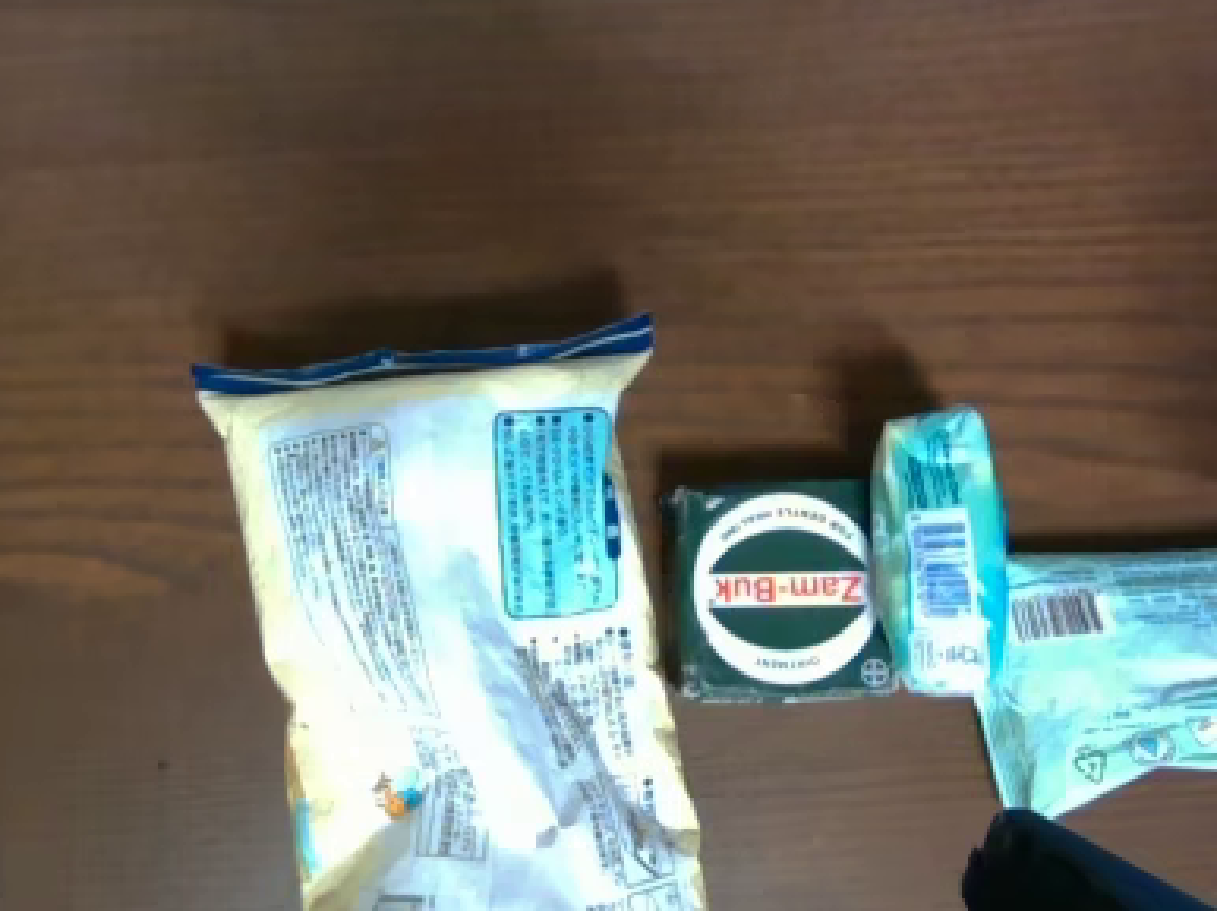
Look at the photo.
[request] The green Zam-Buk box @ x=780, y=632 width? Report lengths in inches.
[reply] 2.2
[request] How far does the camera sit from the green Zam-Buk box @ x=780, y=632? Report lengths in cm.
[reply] 29.6
